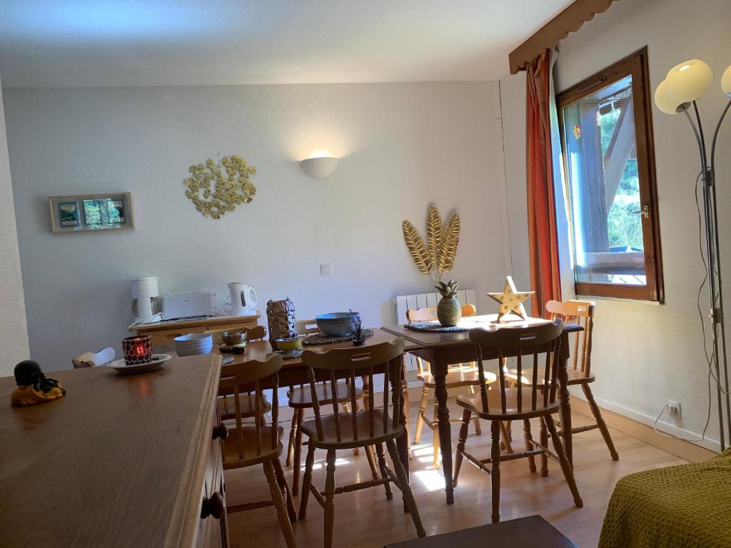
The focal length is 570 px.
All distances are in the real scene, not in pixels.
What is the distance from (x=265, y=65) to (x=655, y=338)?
122 inches

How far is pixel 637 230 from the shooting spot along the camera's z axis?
3359 millimetres

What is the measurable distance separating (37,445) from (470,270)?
14.2 ft

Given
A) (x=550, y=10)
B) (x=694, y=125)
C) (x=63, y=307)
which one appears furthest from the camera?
(x=63, y=307)

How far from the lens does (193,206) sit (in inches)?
172

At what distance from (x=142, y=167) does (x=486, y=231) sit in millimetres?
2805

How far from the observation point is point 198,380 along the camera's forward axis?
1142 millimetres

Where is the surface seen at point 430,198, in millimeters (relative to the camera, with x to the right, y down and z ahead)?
(546, -636, 4785)

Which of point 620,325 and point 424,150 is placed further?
point 424,150

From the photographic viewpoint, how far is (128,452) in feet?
2.31

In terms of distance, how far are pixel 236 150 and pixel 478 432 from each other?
107 inches

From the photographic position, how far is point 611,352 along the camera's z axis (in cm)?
365

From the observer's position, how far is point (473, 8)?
339 centimetres

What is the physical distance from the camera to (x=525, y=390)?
113 inches

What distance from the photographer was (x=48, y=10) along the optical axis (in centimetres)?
295

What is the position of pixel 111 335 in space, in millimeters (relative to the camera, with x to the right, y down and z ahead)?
(-1891, 459, 4254)

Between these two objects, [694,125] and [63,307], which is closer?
[694,125]

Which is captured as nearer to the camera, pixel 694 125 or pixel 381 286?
pixel 694 125

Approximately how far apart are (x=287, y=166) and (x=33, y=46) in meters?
1.83

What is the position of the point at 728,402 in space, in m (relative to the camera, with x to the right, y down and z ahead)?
(1.62, 0.57, 2.55)

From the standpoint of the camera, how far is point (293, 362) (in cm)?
242

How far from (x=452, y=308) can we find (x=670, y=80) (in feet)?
4.68

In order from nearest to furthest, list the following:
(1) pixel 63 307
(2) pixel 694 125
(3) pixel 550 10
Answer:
(2) pixel 694 125 < (3) pixel 550 10 < (1) pixel 63 307
